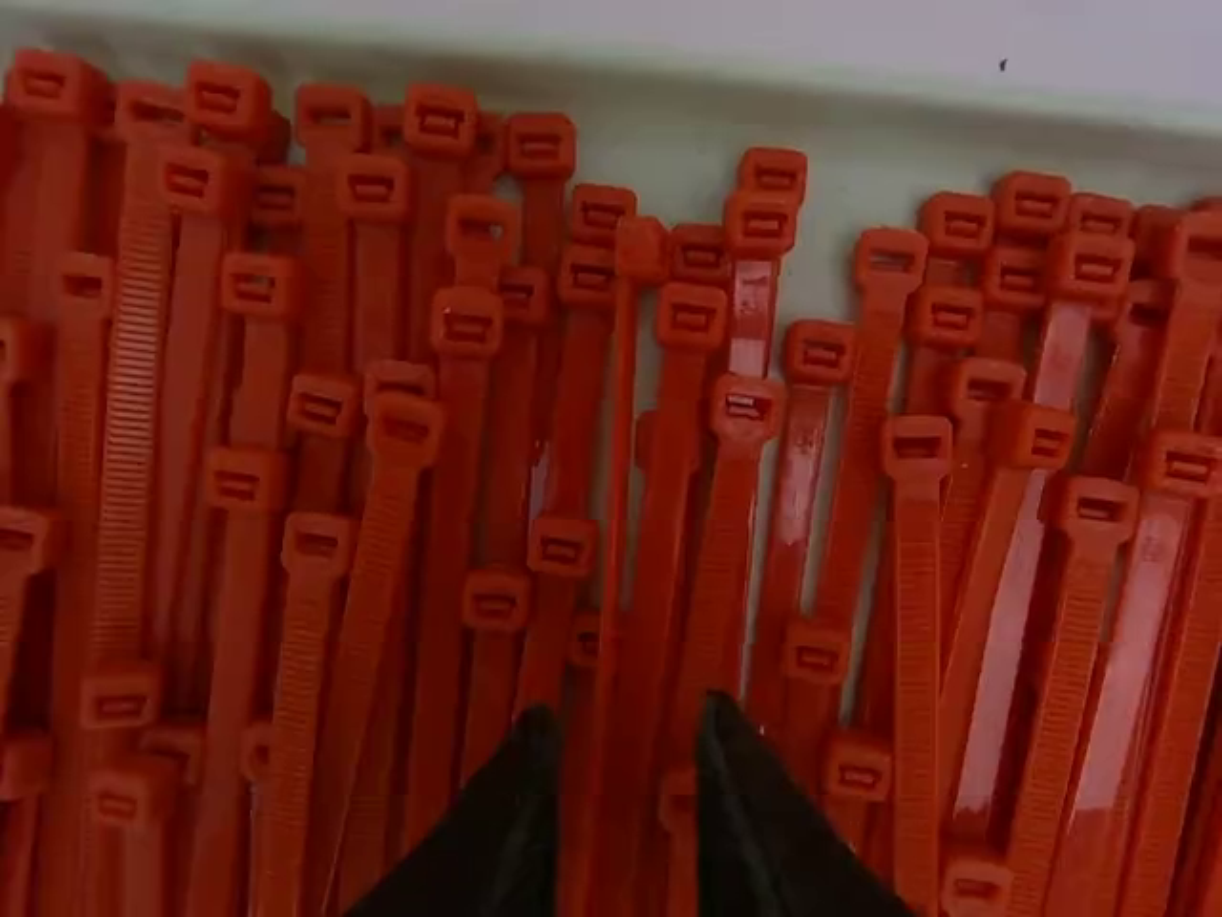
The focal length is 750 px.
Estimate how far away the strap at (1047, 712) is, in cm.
10.6
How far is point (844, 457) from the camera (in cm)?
10.6
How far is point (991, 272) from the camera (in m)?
0.10
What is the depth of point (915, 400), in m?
0.11
